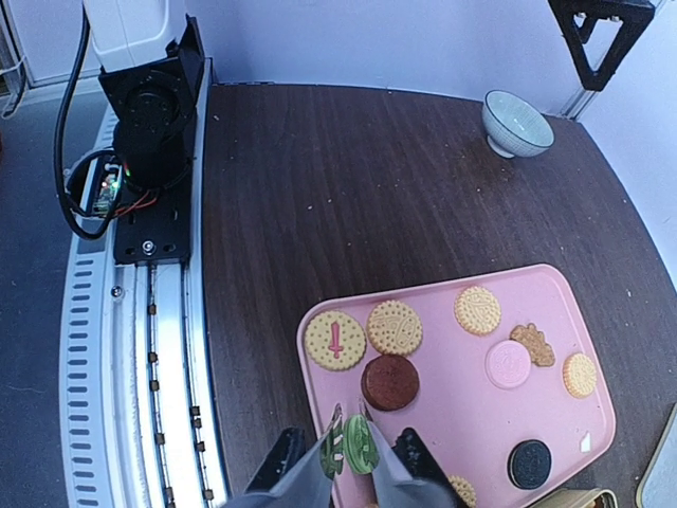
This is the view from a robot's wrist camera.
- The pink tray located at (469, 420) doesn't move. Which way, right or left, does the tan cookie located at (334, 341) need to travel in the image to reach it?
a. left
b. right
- b
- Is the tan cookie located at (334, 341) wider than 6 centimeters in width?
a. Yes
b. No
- b
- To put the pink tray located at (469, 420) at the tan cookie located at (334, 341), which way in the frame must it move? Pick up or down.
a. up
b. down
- a
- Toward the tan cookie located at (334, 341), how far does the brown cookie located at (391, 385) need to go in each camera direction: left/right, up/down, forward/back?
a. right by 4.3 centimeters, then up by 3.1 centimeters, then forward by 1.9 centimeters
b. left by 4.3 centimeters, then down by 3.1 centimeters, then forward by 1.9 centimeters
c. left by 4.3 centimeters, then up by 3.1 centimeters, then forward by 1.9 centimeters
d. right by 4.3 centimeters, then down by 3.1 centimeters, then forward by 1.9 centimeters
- c
